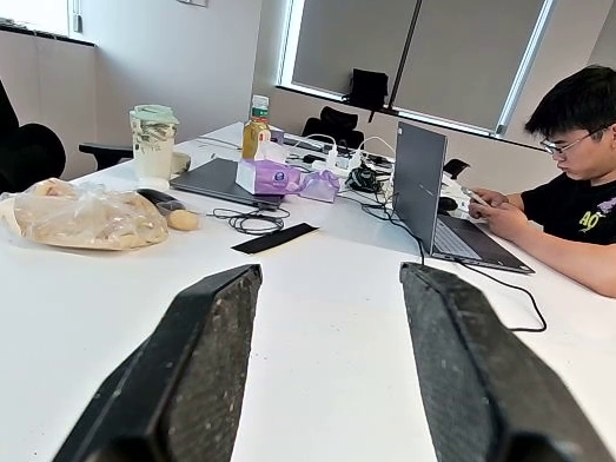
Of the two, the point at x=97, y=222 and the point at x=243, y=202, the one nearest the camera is the point at x=97, y=222.
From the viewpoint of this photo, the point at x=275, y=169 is 31.8 inches away.
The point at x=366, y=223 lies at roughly 33.1 inches from the camera.
